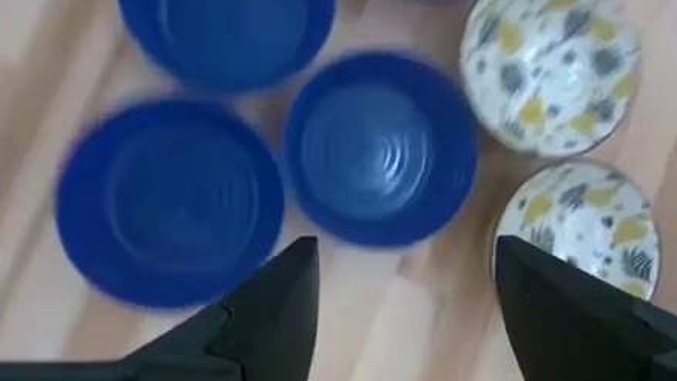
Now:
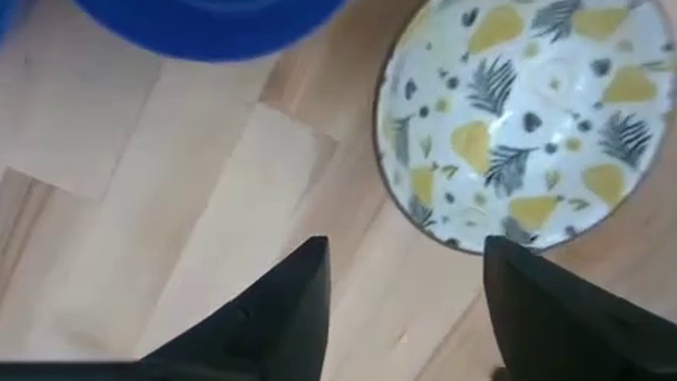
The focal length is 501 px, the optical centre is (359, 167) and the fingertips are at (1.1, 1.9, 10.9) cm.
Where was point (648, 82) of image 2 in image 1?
[639, 226]
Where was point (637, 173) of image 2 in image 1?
[651, 283]
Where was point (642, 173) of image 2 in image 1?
[654, 282]
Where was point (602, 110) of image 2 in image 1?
[615, 248]
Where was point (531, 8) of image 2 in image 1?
[556, 192]
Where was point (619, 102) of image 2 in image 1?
[624, 241]
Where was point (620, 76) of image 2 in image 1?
[621, 225]
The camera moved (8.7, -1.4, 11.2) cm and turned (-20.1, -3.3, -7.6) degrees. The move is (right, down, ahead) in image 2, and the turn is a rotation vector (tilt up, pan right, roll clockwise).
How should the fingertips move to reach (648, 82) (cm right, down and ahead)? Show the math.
In image 1: (639, 226)
Lens distortion: small, but there's too little parallax to triangulate reliably
Depth: about 19.3 cm
Right of the camera: about 11.3 cm
Down from the camera: about -3.3 cm
From the fingertips = (right, down, depth) - fingertips = (11.3, -3.3, 19.3) - (1.1, 1.9, 10.9) = (10.2, -5.2, 8.4) cm
Would closing now pinch that exact spot? no
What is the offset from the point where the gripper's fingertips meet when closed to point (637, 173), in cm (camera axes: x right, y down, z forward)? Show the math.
In image 1: (651, 283)
Lens distortion: small, but there's too little parallax to triangulate reliably
Depth: about 19.8 cm
Right of the camera = (x - centre x) * depth / focal length = (637 - 359) * 19.8 / 501 = 11.0 cm
Down from the camera = (y - centre y) * depth / focal length = (173 - 167) * 19.8 / 501 = 0.2 cm
From the fingertips = (right, down, depth) - fingertips = (11.0, 0.2, 19.8) - (1.1, 1.9, 10.9) = (9.9, -1.7, 8.9) cm
Would closing now pinch that exact spot? no
